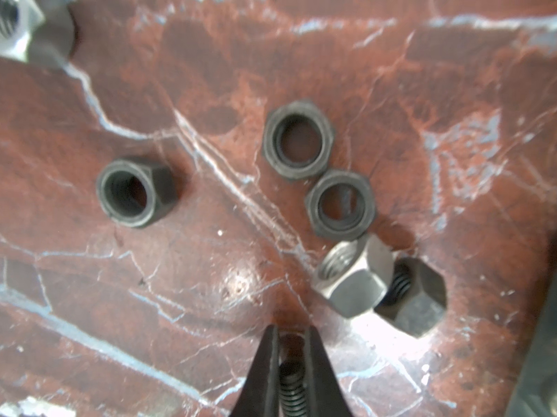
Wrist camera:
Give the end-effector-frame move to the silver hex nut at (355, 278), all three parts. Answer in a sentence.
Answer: The end effector reaches the silver hex nut at (355, 278) with its fingertips after moving 1.7 cm right, 4.2 cm up and 1.2 cm back.
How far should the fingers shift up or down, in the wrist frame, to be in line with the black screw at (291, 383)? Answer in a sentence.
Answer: To line the gripper up with the black screw at (291, 383) in its own frame, it must move 1.2 cm down.
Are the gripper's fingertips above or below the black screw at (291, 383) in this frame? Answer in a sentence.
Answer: The gripper's fingertips appear above the black screw at (291, 383) in the frame.
